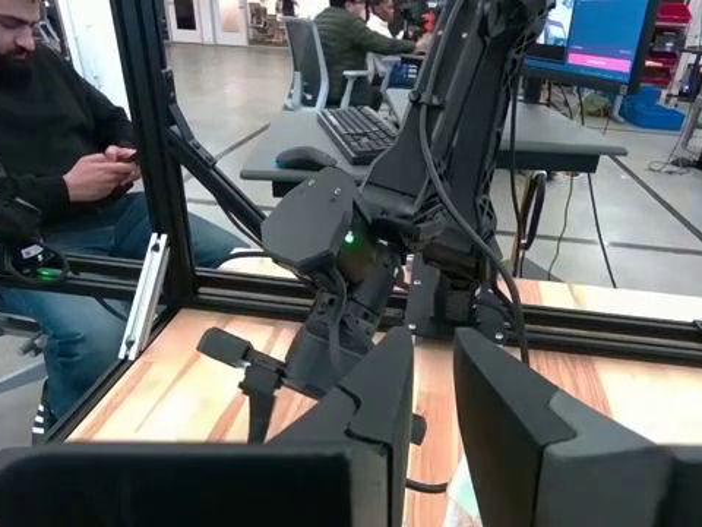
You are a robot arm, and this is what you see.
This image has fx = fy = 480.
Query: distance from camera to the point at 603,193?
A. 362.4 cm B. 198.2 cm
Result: A
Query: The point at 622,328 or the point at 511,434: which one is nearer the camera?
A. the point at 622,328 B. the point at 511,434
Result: B
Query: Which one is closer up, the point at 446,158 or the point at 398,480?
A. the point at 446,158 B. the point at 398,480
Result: B
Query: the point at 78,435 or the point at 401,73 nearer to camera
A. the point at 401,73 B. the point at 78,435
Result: B
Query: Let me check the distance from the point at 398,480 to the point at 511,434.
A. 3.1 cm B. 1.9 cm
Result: B
